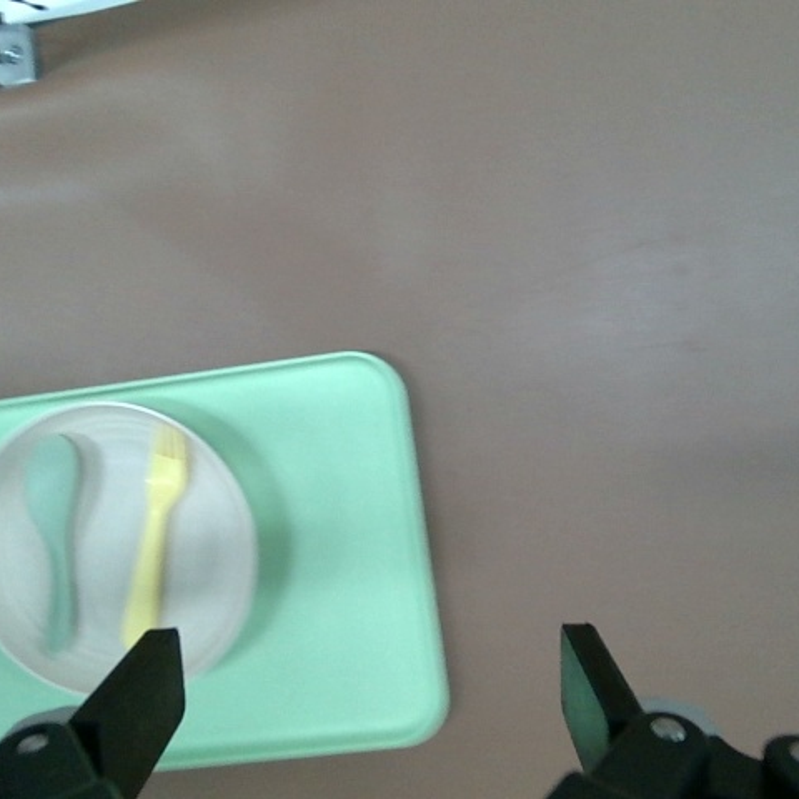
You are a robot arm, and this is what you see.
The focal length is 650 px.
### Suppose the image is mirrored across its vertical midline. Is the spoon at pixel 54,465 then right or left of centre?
Right

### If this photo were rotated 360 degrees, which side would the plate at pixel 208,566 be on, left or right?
Left

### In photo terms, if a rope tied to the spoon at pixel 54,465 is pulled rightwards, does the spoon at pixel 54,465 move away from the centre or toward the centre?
Toward the centre

